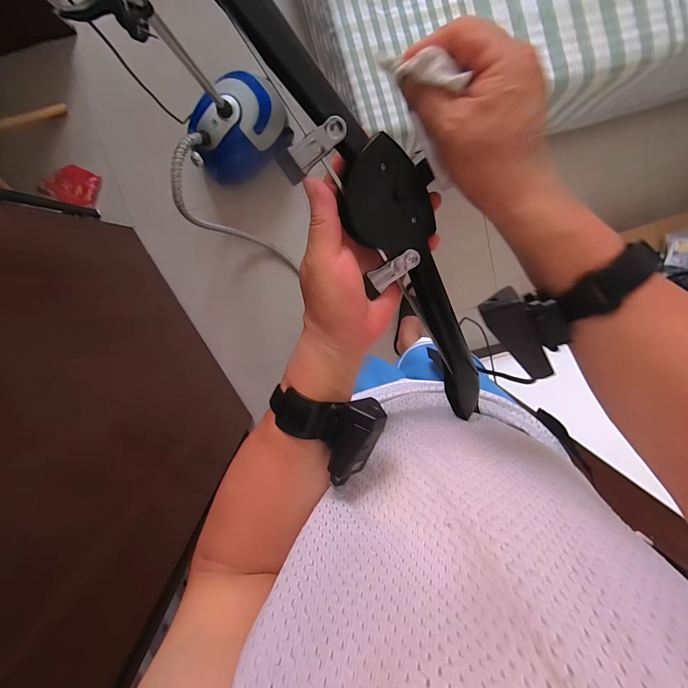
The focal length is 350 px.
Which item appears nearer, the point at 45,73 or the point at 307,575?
the point at 307,575

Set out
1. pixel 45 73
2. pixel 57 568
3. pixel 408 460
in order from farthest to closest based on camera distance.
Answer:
pixel 45 73 → pixel 57 568 → pixel 408 460

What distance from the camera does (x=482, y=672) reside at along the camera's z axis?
172mm

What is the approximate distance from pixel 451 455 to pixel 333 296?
0.17 meters

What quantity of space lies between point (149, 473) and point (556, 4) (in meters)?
1.46

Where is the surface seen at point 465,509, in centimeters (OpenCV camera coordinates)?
(8.6, 11.7, 24.7)

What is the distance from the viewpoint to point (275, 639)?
203 mm

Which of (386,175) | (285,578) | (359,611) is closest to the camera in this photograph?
(359,611)

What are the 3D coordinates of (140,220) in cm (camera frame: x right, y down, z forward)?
(-71.2, -43.2, 122.2)

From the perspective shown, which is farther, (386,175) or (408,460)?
(408,460)

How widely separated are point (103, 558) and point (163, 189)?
1.12 meters

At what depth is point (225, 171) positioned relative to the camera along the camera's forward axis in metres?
1.10

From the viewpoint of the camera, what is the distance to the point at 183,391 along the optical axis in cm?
111.9

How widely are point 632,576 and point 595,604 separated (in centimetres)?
4.9

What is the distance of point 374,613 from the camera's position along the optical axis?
0.21 meters

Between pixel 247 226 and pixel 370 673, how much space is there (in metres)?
1.28

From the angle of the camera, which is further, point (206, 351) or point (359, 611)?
point (206, 351)

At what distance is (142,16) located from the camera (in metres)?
0.57

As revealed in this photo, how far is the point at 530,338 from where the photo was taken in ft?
0.82

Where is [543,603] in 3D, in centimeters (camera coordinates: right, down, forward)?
(10.6, 13.8, 18.6)

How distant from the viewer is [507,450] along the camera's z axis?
32.4 centimetres

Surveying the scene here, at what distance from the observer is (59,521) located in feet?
2.15

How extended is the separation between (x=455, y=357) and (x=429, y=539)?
161 millimetres
